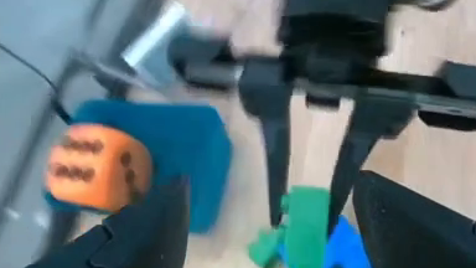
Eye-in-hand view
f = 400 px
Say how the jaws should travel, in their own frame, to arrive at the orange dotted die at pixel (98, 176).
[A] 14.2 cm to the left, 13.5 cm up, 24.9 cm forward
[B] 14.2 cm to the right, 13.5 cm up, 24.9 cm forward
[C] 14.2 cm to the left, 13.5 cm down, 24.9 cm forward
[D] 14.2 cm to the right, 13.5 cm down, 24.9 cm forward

C

